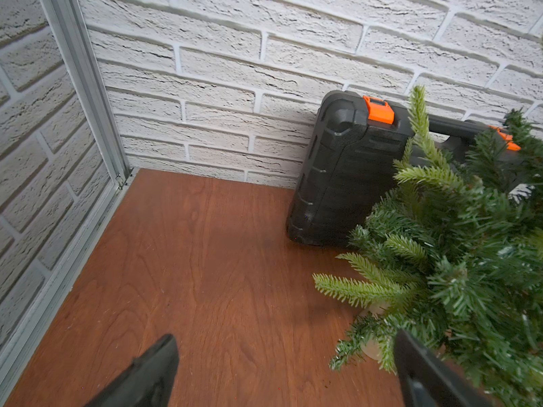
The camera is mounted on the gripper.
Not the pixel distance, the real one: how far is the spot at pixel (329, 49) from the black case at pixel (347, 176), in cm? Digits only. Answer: 22.9
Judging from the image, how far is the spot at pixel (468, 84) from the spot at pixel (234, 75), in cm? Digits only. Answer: 48.0
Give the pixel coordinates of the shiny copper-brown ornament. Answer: No shiny copper-brown ornament in this image
